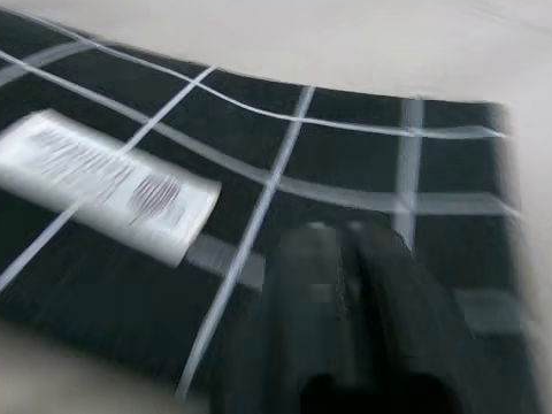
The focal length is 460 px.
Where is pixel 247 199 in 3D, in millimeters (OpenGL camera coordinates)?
(-8, 2, -128)

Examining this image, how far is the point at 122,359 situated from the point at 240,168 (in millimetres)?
64

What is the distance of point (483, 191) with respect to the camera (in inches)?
5.41

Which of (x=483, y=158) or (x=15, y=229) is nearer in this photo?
(x=15, y=229)

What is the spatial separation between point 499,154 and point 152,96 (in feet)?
0.395

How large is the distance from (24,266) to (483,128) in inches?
5.91

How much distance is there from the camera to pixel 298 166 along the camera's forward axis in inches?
5.54

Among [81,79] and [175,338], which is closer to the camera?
[175,338]

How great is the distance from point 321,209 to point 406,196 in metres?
0.027

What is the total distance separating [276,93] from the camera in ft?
0.550

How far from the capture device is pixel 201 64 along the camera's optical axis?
0.579 feet

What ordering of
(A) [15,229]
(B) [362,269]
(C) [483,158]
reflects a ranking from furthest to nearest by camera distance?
(C) [483,158]
(A) [15,229]
(B) [362,269]

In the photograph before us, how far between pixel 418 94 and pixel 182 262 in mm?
115

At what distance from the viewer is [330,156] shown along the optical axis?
145 mm

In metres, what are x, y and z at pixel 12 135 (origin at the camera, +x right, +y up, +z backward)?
(-0.072, 0.020, -0.125)

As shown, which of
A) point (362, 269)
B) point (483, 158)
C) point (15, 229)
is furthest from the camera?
point (483, 158)

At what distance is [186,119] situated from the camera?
0.490 ft

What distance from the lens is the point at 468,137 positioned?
0.156 meters

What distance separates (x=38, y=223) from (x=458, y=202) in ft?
0.371

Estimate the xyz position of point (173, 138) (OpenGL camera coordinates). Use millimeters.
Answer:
(-32, 21, -141)

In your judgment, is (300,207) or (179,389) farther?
(300,207)

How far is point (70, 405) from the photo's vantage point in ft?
0.319

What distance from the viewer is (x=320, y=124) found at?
156 mm
